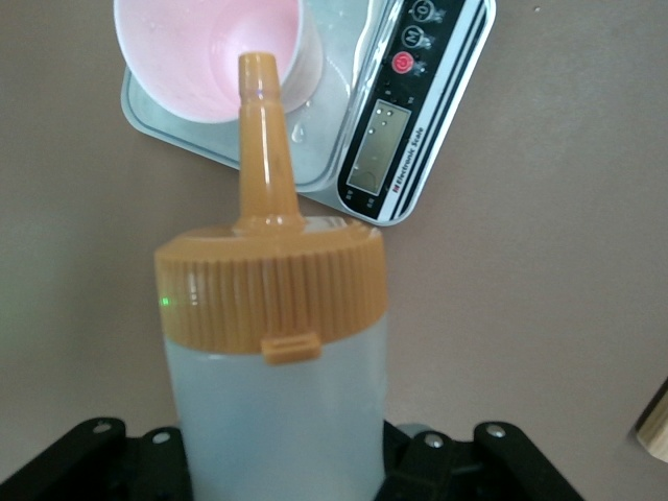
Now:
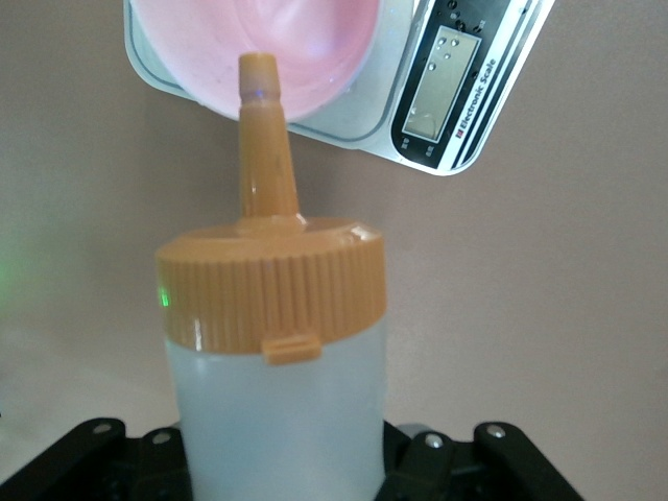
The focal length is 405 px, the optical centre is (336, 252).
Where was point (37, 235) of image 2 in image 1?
[3, 272]
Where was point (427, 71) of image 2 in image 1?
[367, 134]
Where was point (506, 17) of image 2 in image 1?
[429, 95]
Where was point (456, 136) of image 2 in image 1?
[393, 190]
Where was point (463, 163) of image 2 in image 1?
[400, 215]
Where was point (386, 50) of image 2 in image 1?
[332, 112]
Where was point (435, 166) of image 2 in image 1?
[375, 217]
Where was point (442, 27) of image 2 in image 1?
[379, 100]
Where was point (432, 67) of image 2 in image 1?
[372, 131]
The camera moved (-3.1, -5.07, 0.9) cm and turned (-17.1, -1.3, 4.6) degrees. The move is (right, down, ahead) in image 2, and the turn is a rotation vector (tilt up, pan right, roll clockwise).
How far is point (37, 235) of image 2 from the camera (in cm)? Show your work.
Match in image 1: (3, 272)
Lens distortion: small
With the camera's turn undone = (3, 272) rotated by (17.1, 1.3, -4.6) degrees = (9, 177)
Shift in y = 177 - 235 = -58 px
Pixels from centre = 177 - 252 = -75 px
Depth = (focal length * move down - pixels from centre * move ahead) / shift = (405 * (-5.07) - (-75) * 0.9) / (-58) = (-2053.35 - (-67.5)) / (-58) = -1985.85 / (-58) = 34.2 cm
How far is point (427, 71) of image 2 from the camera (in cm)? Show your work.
Match in image 1: (367, 134)
Lens distortion: small
With the camera's turn undone = (367, 134) rotated by (17.1, 1.3, -4.6) degrees = (365, -18)
Shift in y = -18 - 71 = -89 px
Pixels from centre = -18 - 252 = -270 px
Depth = (focal length * move down - pixels from centre * move ahead) / shift = (405 * (-5.07) - (-270) * 0.9) / (-89) = (-2053.35 - (-243)) / (-89) = -1810.35 / (-89) = 20.3 cm
